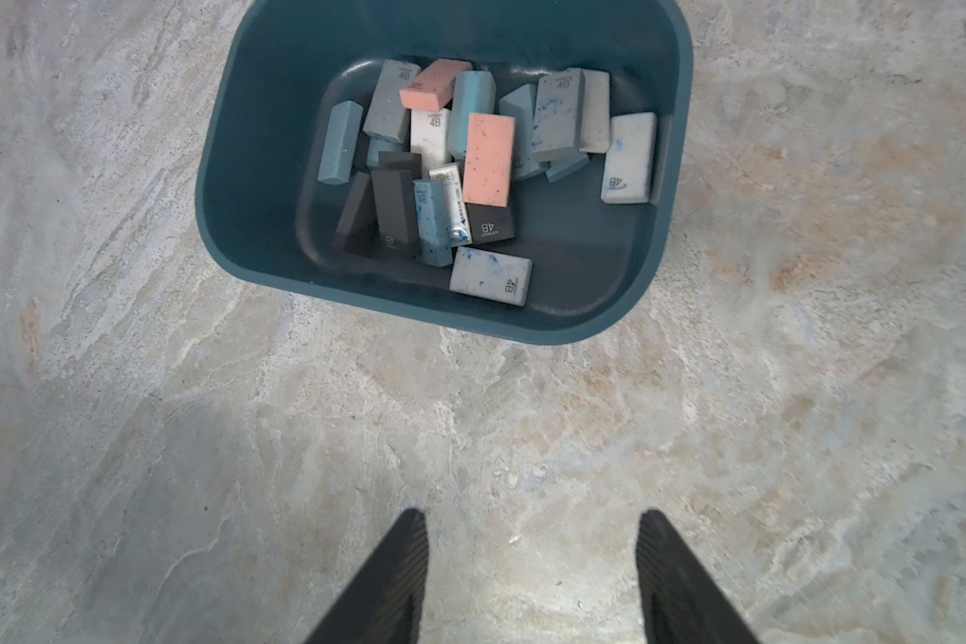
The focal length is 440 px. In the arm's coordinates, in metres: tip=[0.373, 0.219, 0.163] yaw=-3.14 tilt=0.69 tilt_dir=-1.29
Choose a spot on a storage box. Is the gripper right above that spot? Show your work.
Storage box: pixel (260, 164)
Where the gripper would land: (597, 441)
Offset right in the image ≈ -0.194 m
Offset up in the image ≈ 0.145 m
Image right, in the arm's axes = (cos(yaw), sin(yaw)) = (cos(-3.14), sin(-3.14)) = (-1.000, -0.002)
Image up, in the arm's axes = (-sin(yaw), cos(yaw)) = (0.002, -1.000)
Move = offset right · image right + offset up · image up = -0.194 · (-1.000, -0.002) + 0.145 · (0.002, -1.000) = (0.194, -0.145) m
Target = tip + move = (0.373, 0.219) + (0.194, -0.145) = (0.567, 0.074) m
Distance to move = √(0.194² + (-0.145)²) = 0.242 m
Lined up (within 0.02 m)? 0.242 ≥ 0.02, so no
